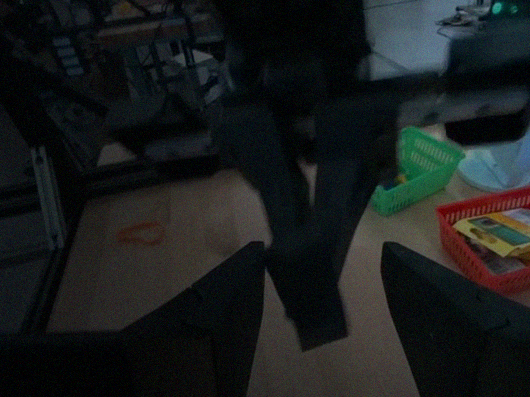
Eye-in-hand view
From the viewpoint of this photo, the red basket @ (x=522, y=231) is 386 mm away.
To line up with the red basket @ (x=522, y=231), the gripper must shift right.
